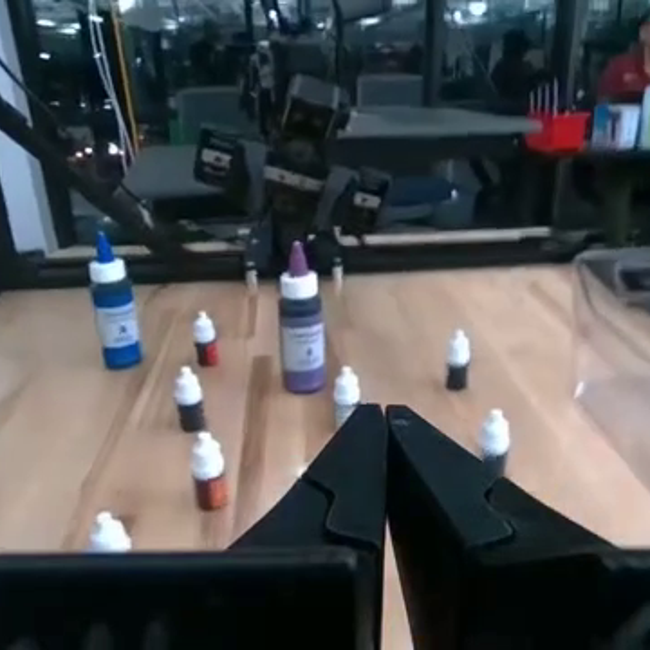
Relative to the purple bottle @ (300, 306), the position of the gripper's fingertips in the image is lower.
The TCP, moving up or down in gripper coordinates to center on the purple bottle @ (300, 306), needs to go 8.7 centimetres down.
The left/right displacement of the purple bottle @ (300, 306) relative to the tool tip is 3.5 centimetres to the left.
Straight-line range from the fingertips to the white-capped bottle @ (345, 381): 30.1 centimetres.
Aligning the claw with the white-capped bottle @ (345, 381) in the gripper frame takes 0.1 centimetres to the left and 12.4 centimetres down.
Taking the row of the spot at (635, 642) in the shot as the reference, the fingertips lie above it.
